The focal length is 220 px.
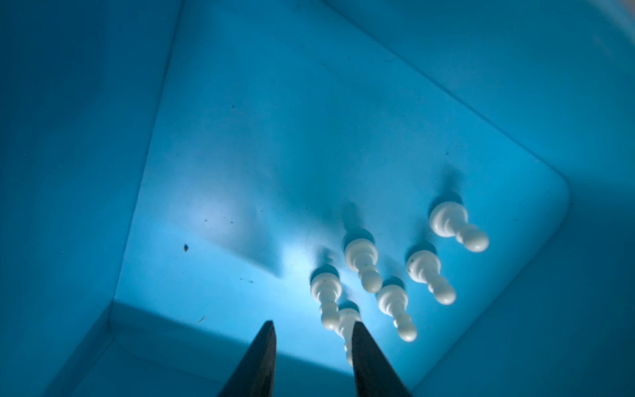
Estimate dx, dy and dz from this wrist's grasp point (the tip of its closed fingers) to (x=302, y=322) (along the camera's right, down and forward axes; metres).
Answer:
(-0.005, 0.010, 0.029)

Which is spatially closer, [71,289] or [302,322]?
[71,289]

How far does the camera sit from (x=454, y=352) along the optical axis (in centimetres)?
13.2

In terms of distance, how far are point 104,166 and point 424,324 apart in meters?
0.160

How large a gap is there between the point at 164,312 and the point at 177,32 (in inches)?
4.67

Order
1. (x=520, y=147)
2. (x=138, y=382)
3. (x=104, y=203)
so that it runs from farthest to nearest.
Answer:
(x=138, y=382), (x=520, y=147), (x=104, y=203)

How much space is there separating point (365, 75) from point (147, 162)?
3.57 inches

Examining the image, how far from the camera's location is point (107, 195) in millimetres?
74

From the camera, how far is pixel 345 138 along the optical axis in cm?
9.0

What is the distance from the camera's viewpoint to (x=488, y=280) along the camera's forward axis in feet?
0.392

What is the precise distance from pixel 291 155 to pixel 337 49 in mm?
39

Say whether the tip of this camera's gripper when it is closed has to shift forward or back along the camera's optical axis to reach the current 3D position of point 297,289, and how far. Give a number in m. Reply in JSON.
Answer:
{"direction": "forward", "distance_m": 0.021}

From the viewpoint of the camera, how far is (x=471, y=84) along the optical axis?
0.269 feet

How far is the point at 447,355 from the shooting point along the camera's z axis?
13.5 cm

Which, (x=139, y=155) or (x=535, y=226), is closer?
(x=139, y=155)

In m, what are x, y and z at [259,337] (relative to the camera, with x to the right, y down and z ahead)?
(-0.020, 0.046, 0.083)

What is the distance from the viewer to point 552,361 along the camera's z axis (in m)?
0.094

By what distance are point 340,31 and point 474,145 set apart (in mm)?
69

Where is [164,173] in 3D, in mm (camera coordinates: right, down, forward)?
(-61, -12, 91)

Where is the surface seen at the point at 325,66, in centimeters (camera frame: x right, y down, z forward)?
(0.5, -4.7, 8.1)

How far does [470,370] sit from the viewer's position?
0.121m

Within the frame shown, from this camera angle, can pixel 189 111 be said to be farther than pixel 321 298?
No

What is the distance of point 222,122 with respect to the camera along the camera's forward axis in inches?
3.38

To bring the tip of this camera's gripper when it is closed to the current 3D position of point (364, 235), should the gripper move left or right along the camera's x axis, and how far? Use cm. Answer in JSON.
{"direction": "right", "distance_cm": 2.5}

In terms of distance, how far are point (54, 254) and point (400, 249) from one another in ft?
0.408

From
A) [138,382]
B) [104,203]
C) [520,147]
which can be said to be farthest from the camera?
[138,382]

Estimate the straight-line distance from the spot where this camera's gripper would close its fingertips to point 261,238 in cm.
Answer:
4.4
